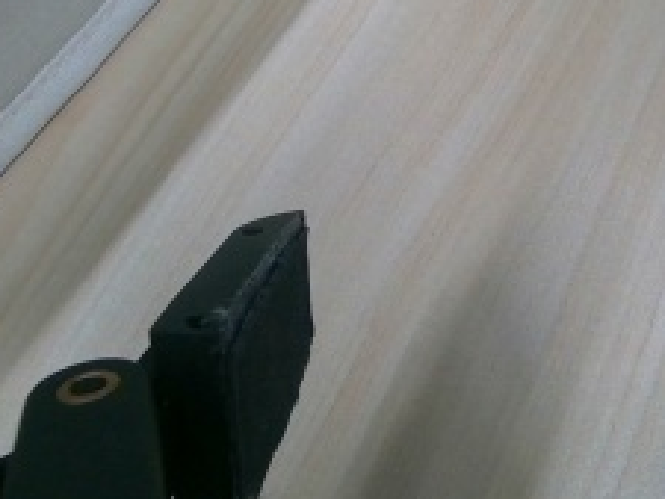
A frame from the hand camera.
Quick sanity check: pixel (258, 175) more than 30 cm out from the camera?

no

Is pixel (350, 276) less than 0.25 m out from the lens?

yes

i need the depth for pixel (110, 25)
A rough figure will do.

The depth is 18 cm.

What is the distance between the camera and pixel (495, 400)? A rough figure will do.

Somewhere near 15 cm.

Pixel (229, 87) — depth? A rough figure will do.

Roughly 18 cm from the viewpoint.

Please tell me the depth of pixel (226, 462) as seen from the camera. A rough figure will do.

Maybe 7 cm.

